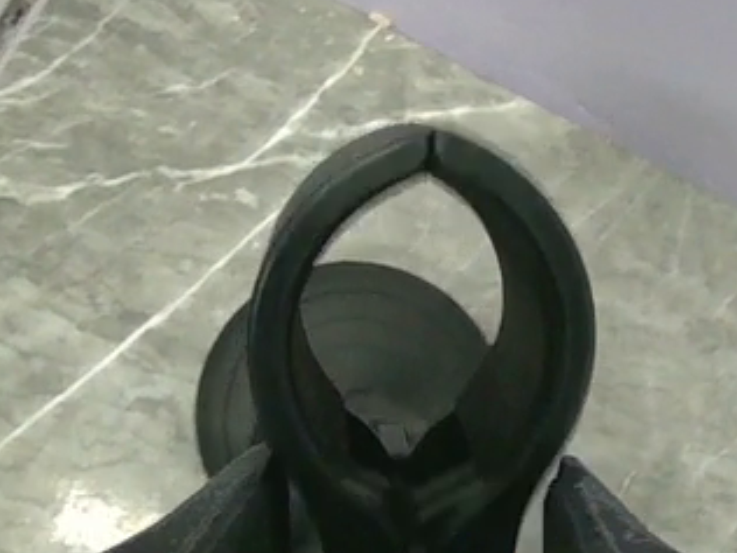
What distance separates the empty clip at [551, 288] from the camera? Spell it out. twelve centimetres
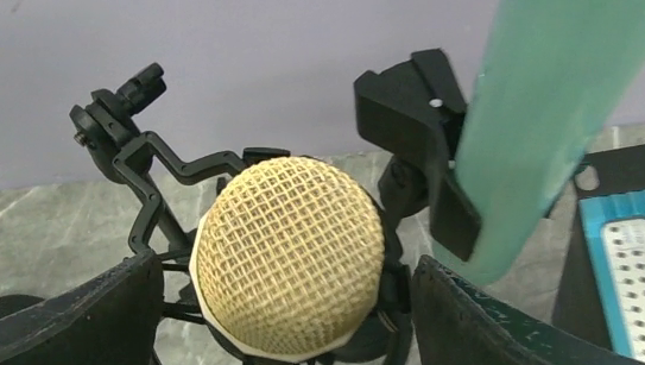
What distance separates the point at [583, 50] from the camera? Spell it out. ten centimetres
